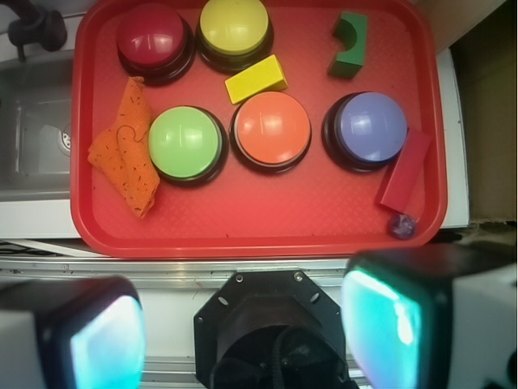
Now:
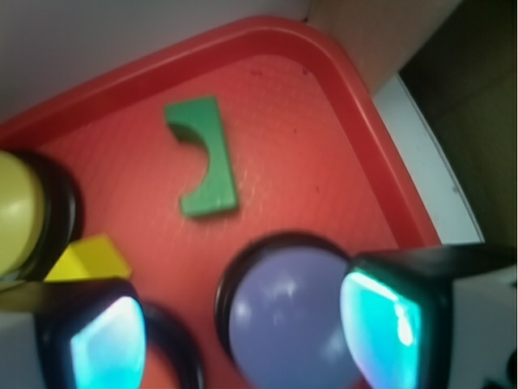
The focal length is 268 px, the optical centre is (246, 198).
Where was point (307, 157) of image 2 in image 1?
[393, 70]
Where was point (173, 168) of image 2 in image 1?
[325, 46]
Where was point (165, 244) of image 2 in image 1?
[310, 79]
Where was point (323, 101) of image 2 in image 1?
[410, 48]
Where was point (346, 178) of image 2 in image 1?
[407, 88]
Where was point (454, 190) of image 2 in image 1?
[458, 121]
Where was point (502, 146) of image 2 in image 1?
[490, 103]
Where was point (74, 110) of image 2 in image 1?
out of view
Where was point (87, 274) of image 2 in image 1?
[280, 69]
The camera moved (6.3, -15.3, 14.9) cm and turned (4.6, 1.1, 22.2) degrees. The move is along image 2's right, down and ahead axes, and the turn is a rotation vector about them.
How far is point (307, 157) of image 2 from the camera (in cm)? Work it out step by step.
In image 1: (393, 70)
Lens distortion: too large to triangulate
Depth by eye ≈ 16.7 cm
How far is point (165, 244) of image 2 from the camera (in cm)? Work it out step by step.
In image 1: (310, 79)
Lens distortion: small
Corrected for the turn = (310, 79) rotated by (-4.6, -1.1, -22.2) degrees = (259, 90)
Disparity in y = 90 − 244 = -154 px
Pixels from centre = 90 − 198 = -108 px
Depth = (focal length × move down − pixels from centre × move ahead) / disparity = (268 × (-15.3) − (-108) × 14.9) / (-154) = (-4100.4 − (-1609.2)) / (-154) = -2491.2 / (-154) = 16.2 cm
